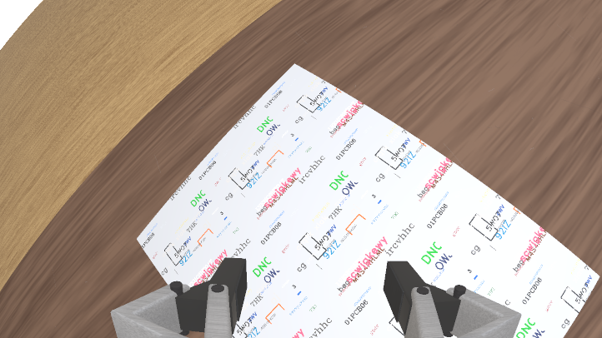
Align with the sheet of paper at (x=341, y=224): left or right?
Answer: Right.
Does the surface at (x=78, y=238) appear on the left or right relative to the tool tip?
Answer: Left.
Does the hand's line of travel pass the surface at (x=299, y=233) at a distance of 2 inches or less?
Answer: Yes.
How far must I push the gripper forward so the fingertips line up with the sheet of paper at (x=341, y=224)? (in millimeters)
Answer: Approx. 91 millimeters.
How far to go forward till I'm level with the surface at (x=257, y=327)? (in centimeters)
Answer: Approx. 6.4 centimeters.
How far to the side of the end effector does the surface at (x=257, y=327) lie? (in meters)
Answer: 0.037 meters left.
